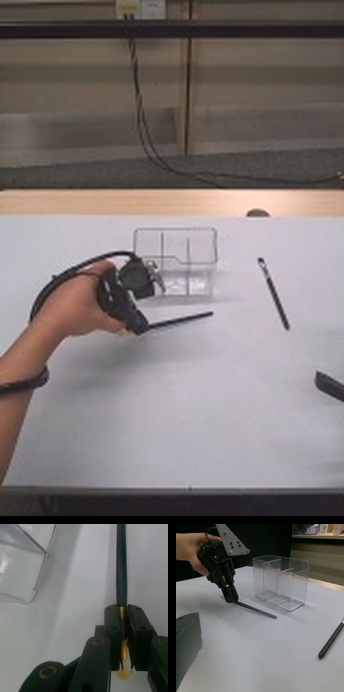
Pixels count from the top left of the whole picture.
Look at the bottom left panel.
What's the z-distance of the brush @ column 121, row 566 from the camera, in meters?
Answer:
Approximately 0.105 m
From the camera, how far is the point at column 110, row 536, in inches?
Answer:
Approximately 4.7 in
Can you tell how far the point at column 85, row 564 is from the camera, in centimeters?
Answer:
Approximately 12.1 cm
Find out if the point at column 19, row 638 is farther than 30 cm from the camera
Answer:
No
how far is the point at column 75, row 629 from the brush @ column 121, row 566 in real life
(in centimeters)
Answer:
Approximately 5.9 cm
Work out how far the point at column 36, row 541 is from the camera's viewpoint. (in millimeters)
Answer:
Approximately 125 mm
